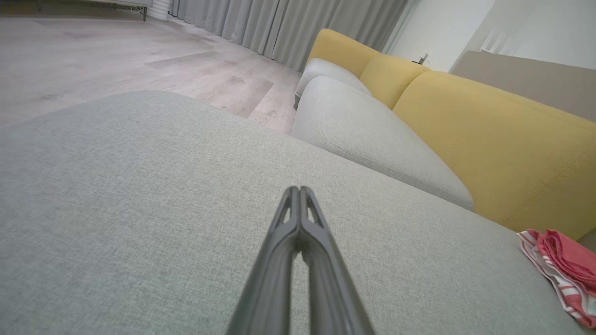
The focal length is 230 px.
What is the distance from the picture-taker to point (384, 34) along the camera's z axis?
3.162m

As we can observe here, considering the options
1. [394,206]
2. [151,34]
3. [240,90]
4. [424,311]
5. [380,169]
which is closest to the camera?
[424,311]

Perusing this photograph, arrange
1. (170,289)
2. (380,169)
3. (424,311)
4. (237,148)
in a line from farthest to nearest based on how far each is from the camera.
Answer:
(380,169) > (237,148) > (424,311) > (170,289)

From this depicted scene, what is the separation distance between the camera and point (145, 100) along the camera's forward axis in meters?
0.341

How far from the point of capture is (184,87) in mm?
1310

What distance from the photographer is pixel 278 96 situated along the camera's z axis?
193.2cm

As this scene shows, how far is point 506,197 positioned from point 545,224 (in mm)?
119

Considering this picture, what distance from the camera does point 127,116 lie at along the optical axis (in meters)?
0.282

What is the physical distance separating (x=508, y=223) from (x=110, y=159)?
36.34 inches

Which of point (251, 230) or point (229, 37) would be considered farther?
point (229, 37)

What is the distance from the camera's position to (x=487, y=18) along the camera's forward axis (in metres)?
1.426

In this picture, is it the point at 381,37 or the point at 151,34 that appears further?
the point at 381,37

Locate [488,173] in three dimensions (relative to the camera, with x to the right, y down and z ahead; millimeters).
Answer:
(627, -12, 727)

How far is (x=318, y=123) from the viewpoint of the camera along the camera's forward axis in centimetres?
71.0

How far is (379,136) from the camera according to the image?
0.701 metres

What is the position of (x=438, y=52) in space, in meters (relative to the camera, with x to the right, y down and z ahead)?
(1.167, -1.032, 1.833)

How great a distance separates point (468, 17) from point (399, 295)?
2.240 m

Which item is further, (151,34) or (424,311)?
(151,34)

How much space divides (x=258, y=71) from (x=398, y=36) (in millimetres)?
1869

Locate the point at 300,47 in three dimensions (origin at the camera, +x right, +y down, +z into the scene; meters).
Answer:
(0.037, -1.883, 3.270)

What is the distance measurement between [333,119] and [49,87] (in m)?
1.102

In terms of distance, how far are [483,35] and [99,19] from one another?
2884 mm

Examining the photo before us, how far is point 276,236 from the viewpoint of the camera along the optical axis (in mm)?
76
